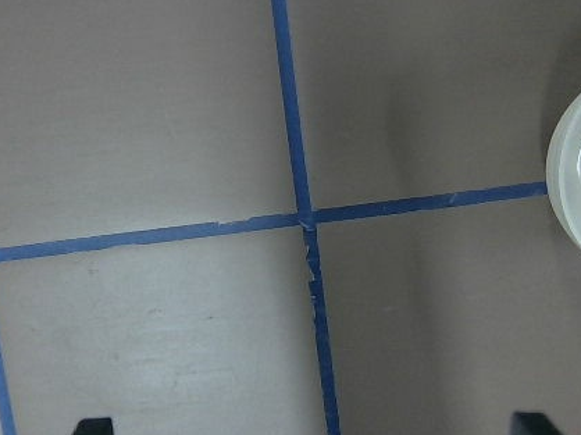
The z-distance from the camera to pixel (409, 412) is 486 mm.
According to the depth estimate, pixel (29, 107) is 438 mm from the camera.
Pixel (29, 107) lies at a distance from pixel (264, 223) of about 183 mm.
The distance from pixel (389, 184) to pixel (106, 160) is 200 mm.
